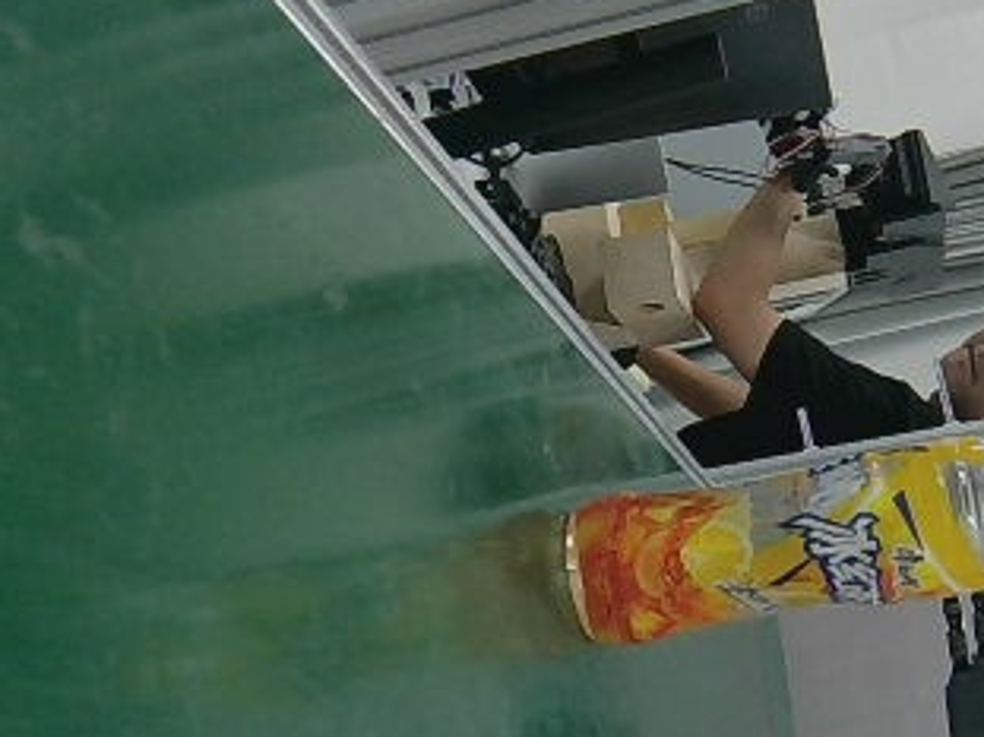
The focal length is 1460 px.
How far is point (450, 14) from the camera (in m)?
0.68
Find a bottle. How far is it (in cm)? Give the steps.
Location: (912, 523)
Endpoints: (819, 467), (841, 601)
Size in the image = √((841 − 819)² + (601 − 467)²) = 136 px
Physical size ≈ 6.2 cm
Depth = focal length × physical size ÷ size in the image = 1460 × 6.2 ÷ 136 = 66.6 cm
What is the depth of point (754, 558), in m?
0.64
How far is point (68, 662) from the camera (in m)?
0.25
